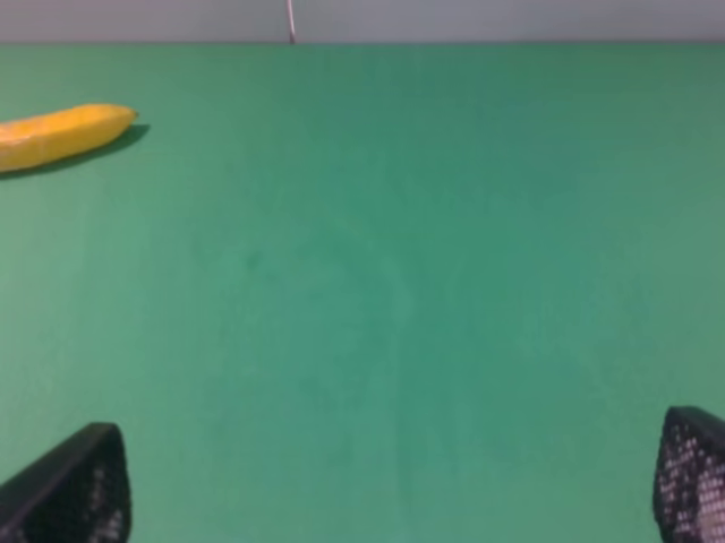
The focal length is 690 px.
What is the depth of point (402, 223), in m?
0.51
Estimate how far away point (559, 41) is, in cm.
67.9
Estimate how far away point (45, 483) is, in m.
0.09
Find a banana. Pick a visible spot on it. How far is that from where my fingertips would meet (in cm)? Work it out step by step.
Where the fingertips would meet: pixel (379, 443), depth ≈ 12.0 cm
Banana: pixel (39, 140), depth ≈ 52.3 cm
Ahead = object depth - fingertip depth = 52.3 - 12.0 = 40.3 cm
Right of the fingertips ≈ -24.7 cm
Down from the fingertips ≈ -12.9 cm
Straight-line distance = sqrt(ahead^2 + right^2 + down^2) = sqrt(40.3^2 + (-24.7)^2 + (-12.9)^2) = 49.0 cm
